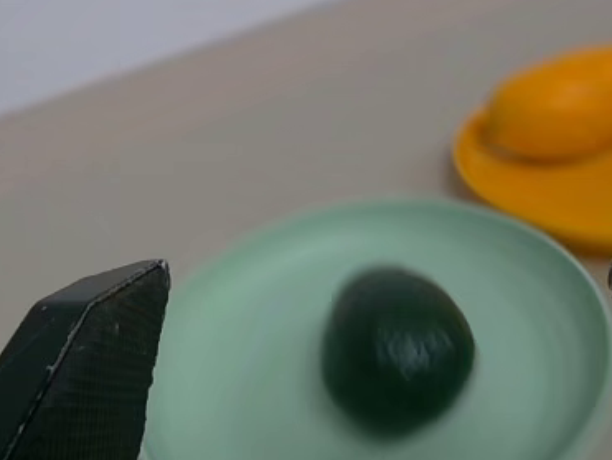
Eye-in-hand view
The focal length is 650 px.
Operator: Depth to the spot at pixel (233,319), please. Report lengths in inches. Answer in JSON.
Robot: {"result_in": 12.0}
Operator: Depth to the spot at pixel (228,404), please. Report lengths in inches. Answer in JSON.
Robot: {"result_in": 10.4}
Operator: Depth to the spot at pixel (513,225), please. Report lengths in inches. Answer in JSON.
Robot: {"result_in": 11.6}
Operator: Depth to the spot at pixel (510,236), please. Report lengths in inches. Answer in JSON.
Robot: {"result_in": 11.7}
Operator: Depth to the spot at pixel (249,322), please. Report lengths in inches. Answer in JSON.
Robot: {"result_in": 11.9}
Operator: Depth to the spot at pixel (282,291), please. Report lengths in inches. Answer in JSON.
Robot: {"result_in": 12.4}
